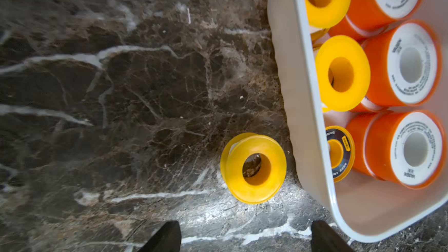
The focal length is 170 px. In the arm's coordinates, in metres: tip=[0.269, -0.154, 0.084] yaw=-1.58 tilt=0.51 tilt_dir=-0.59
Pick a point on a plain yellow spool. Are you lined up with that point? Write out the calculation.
Plain yellow spool: at (254, 189)
Going straight down, the gripper lands at: (221, 182)
Offset right in the image ~ 0.024 m
Offset up in the image ~ 0.000 m
Image right, in the arm's axes = (cos(yaw), sin(yaw)) = (cos(-1.58), sin(-1.58)) = (-0.009, -1.000)
Image up, in the arm's axes = (-sin(yaw), cos(yaw)) = (1.000, -0.009)
Move = offset right * image right + offset up * image up = 0.024 * (-0.009, -1.000) + 0.000 * (1.000, -0.009) = (0.000, -0.024) m
Target = tip + move = (0.269, -0.154) + (0.000, -0.024) = (0.269, -0.178) m
Distance to move = sqrt(0.000**2 + (-0.024)**2) = 0.024 m
Lined up (within 0.02 m)? 0.024 >= 0.02, so no
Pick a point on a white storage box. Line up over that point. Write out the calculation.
White storage box: at (373, 207)
Going straight down, the gripper lands at: (221, 182)
Offset right in the image ~ 0.142 m
Offset up in the image ~ -0.025 m
Image right, in the arm's axes = (cos(yaw), sin(yaw)) = (cos(-1.58), sin(-1.58)) = (-0.009, -1.000)
Image up, in the arm's axes = (-sin(yaw), cos(yaw)) = (1.000, -0.009)
Move = offset right * image right + offset up * image up = 0.142 * (-0.009, -1.000) + (-0.025) * (1.000, -0.009) = (-0.026, -0.142) m
Target = tip + move = (0.269, -0.154) + (-0.026, -0.142) = (0.243, -0.296) m
Distance to move = sqrt((-0.026)**2 + (-0.142)**2) = 0.144 m
Already lined up (within 0.02 m)? 0.144 >= 0.02, so no
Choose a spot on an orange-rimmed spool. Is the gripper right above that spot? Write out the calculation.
Orange-rimmed spool: at (406, 139)
Going straight down, the gripper lands at: (221, 182)
Offset right in the image ~ 0.168 m
Offset up in the image ~ 0.039 m
Image right, in the arm's axes = (cos(yaw), sin(yaw)) = (cos(-1.58), sin(-1.58)) = (-0.009, -1.000)
Image up, in the arm's axes = (-sin(yaw), cos(yaw)) = (1.000, -0.009)
Move = offset right * image right + offset up * image up = 0.168 * (-0.009, -1.000) + 0.039 * (1.000, -0.009) = (0.037, -0.168) m
Target = tip + move = (0.269, -0.154) + (0.037, -0.168) = (0.306, -0.322) m
Distance to move = sqrt(0.037**2 + (-0.168)**2) = 0.172 m
Lined up (within 0.02 m)? 0.172 >= 0.02, so no
